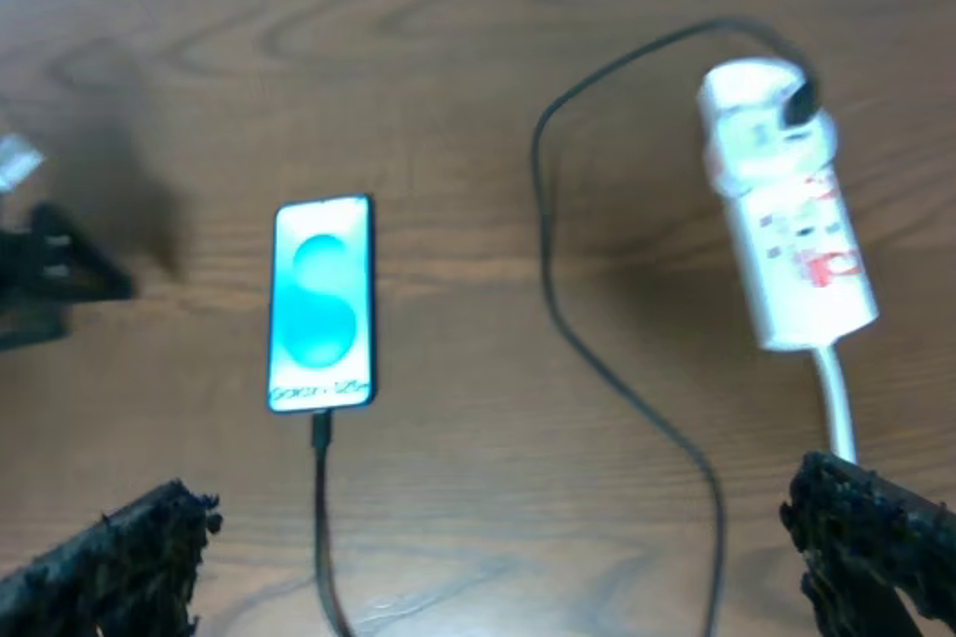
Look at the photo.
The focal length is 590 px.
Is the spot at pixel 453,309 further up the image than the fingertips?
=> yes
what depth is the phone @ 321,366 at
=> 0.400 m
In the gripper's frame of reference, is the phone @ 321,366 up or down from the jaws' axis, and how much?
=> down by 0.132 m
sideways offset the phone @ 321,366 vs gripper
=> left by 0.106 m
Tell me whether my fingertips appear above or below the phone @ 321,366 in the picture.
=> below
